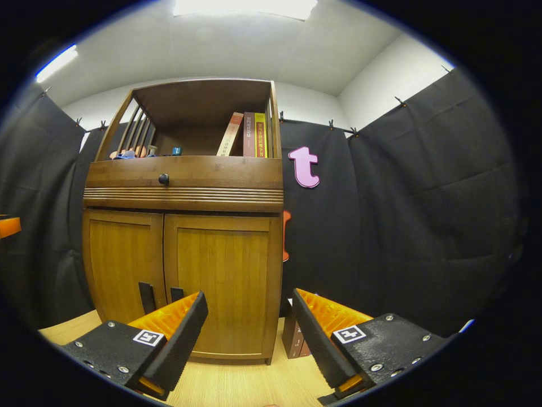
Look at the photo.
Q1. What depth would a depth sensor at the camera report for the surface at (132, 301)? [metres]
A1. 0.301 m

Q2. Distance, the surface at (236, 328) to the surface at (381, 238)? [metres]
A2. 0.923 m

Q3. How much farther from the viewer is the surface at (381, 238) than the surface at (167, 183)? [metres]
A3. 0.521 m

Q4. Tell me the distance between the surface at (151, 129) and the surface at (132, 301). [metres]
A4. 0.967 m

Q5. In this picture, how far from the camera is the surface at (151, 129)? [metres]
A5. 0.781 m

